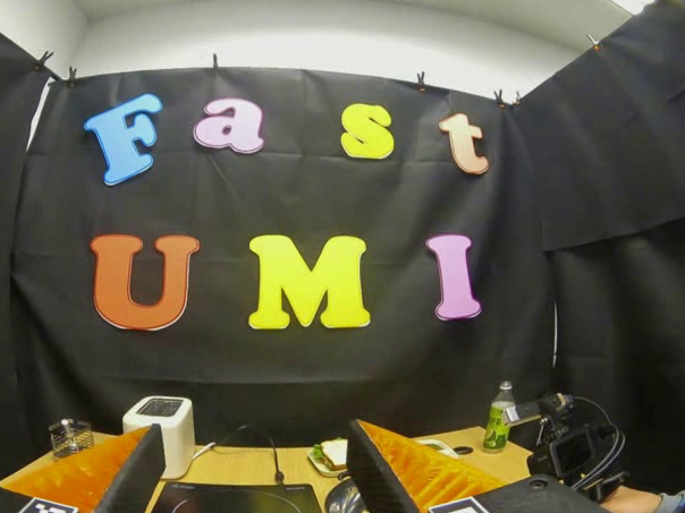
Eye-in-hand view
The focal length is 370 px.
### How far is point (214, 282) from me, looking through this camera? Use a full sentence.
The camera is separated from point (214, 282) by 39.5 inches.

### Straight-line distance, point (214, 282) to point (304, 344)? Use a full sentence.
The distance separating point (214, 282) and point (304, 344) is roughly 13.2 inches.

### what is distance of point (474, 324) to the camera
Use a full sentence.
Looking through the camera, point (474, 324) is about 44.3 inches away.

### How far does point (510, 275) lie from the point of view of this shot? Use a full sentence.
The camera sees point (510, 275) at a depth of 46.1 inches.

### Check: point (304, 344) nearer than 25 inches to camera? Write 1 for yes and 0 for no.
0

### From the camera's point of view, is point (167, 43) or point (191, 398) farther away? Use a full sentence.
Of the pair point (191, 398) and point (167, 43), the one farther out is point (167, 43).

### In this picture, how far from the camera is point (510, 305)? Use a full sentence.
Relative to the camera, point (510, 305) sits at a depth of 45.4 inches.

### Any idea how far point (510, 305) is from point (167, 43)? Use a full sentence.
From point (510, 305) to point (167, 43) it is 94.0 inches.

